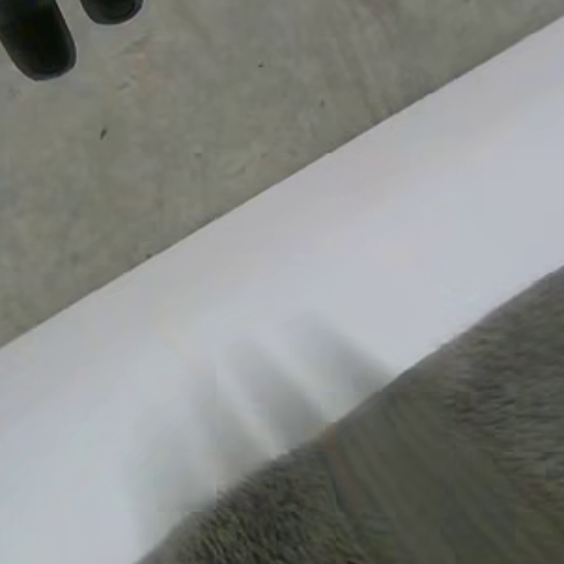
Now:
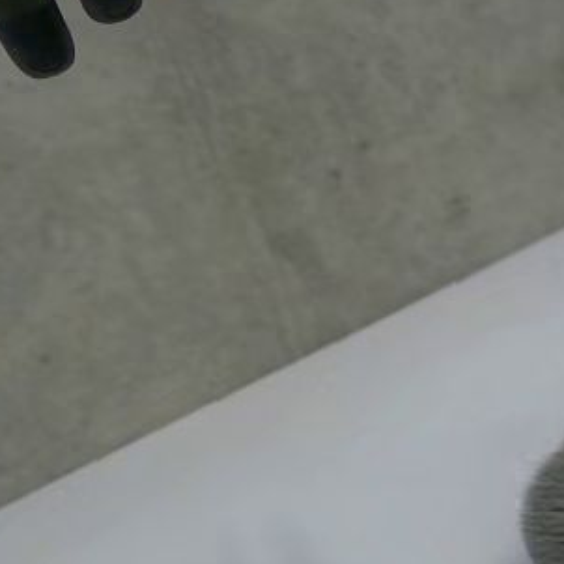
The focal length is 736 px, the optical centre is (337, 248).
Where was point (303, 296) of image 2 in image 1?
[384, 45]
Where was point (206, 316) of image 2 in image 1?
[278, 73]
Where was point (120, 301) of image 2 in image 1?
[180, 60]
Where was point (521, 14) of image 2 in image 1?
out of view
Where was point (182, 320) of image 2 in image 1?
[252, 79]
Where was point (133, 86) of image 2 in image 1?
out of view
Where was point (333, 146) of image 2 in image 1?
out of view
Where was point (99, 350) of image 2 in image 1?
[164, 118]
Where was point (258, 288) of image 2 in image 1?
[334, 38]
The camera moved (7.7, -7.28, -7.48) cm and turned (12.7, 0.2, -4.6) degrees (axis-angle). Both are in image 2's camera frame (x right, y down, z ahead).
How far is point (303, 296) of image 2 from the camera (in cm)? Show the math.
In image 1: (384, 45)
Lens distortion: small
With the camera's turn undone = (384, 45) rotated by (-12.7, -0.2, 4.6) degrees = (389, 217)
Shift in x = 389 − 303 = 86 px
Pixels from centre = 389 − 337 = 52 px
Depth = (focal length × move right − pixels from centre × move ahead) ÷ shift = (736 × 7.7 − 52 × (-7.48)) ÷ 86 = (5667.2 − (-388.96)) ÷ 86 = 6056.16 ÷ 86 = 70.4 cm
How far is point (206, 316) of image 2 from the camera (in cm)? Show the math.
In image 1: (278, 73)
Lens distortion: small
With the camera's turn undone = (278, 73) rotated by (-12.7, -0.2, 4.6) degrees = (284, 235)
Shift in y = 235 − 316 = -81 px
Pixels from centre = 235 − 248 = -13 px
Depth = (focal length × move down − pixels from centre × move ahead) ÷ shift = (736 × (-7.28) − (-13) × (-7.48)) ÷ (-81) = (-5358.08 − 97.24) ÷ (-81) = -5455.32 ÷ (-81) = 67.3 cm
